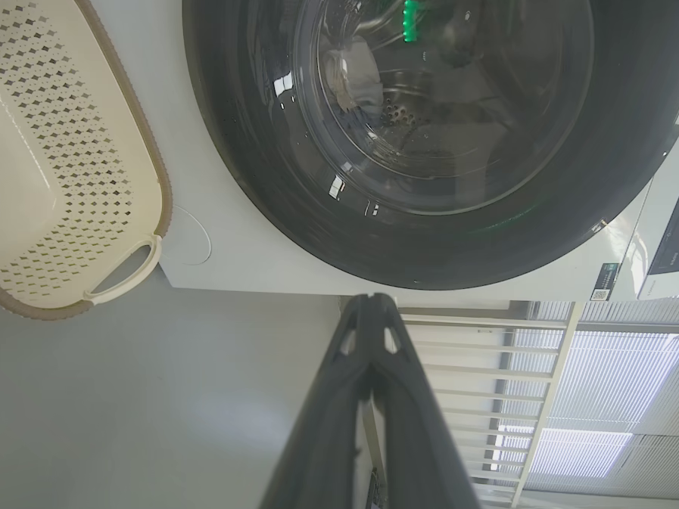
Input: How far does the point at x=30, y=136 lie from the point of view of this shot? I need it in mm. Roughly is fine. Write numbers in words.
Output: four hundred twenty-three millimetres
Input: Which is at less depth: the point at x=574, y=72 or the point at x=171, y=129?
Output: the point at x=574, y=72
Input: Which one's further back, the point at x=4, y=33 or the point at x=15, y=276?
Output: the point at x=15, y=276
Input: how far away is the point at x=484, y=188 from the camera in this shot
I need it in mm. Roughly is fine. Write numbers in words.
Output: four hundred millimetres
Input: The point at x=423, y=334 is how far from the camera? I need it in mm. Roughly is fine. Write numbers in words.
Output: one thousand five hundred thirty-two millimetres
Input: What is the direct line distance between the point at x=15, y=276 and the point at x=423, y=334? I need it in mm. Roughly is fine. Write numbers in words.
Output: one thousand three hundred fifty-six millimetres
Input: The point at x=171, y=129 and the point at x=484, y=188: distance? I need it in mm. Roughly is fine. Write numbers in words.
Output: three hundred sixty-two millimetres
